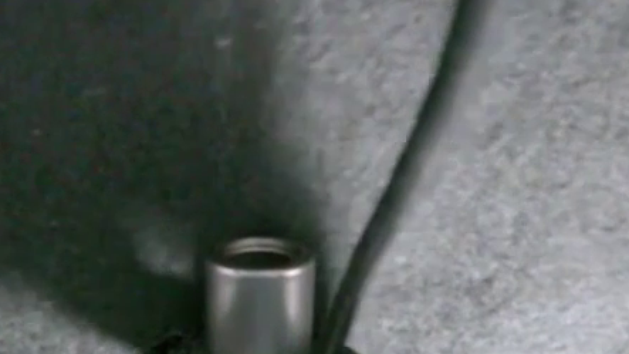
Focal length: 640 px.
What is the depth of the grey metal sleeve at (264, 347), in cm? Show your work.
Actual span ≈ 1.8 cm
Edge pixels: (209, 347), (310, 347)
Apparent span = 310 - 209 = 101 px
Distance from the camera = focal length × actual span / apparent span = 640 × 1.8 / 101 = 11.4 cm
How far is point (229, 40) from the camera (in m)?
0.10
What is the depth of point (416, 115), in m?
0.10
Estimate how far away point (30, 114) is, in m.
0.10
